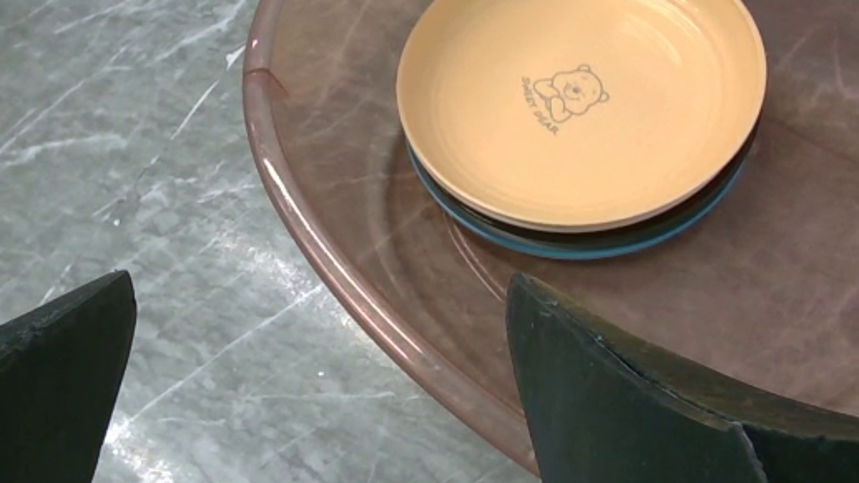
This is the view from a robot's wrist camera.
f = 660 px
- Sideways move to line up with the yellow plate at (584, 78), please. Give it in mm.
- About 151 millimeters right.
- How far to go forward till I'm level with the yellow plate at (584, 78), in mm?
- Around 232 millimeters forward.
